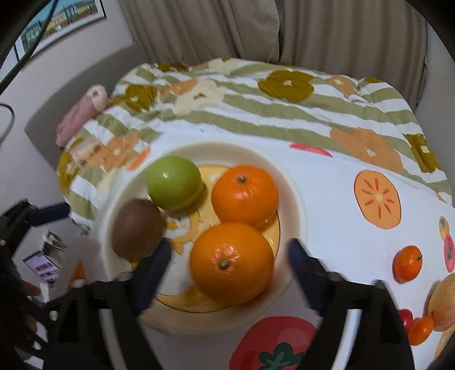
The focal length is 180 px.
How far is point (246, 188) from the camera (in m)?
0.132
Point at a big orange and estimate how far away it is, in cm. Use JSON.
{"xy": [231, 258], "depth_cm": 9.9}
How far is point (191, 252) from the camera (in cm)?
11.4
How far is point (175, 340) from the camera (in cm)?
11.4
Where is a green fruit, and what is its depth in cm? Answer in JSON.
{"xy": [174, 178], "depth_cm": 15.1}
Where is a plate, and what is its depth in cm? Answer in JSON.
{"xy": [179, 311], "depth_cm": 12.2}
